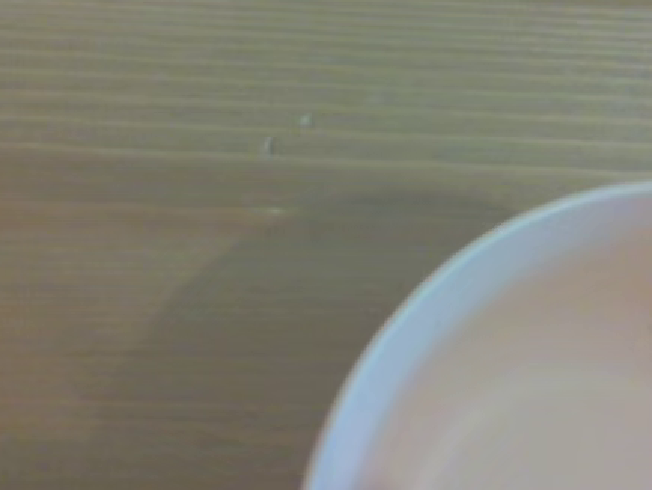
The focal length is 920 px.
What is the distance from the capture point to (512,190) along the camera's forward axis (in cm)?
20.5

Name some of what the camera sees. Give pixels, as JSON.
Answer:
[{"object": "bowl", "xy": [606, 422]}]

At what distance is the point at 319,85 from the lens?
0.676 feet

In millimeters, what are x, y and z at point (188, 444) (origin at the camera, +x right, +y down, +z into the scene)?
(-27, 39, 183)

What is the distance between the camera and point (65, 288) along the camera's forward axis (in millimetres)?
188

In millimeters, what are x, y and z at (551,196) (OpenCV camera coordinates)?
(50, -11, 205)

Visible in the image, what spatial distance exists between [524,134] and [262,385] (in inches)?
3.20

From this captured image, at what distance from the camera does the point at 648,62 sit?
8.55 inches

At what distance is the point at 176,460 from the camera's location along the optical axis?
0.18m

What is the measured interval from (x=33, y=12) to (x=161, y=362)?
0.08 meters

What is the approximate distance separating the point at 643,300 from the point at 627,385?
0.064 ft

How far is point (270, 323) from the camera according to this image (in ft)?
0.63

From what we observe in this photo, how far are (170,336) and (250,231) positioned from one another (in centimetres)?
2.7

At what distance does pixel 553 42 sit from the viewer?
0.22 metres

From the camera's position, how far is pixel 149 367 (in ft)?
0.61
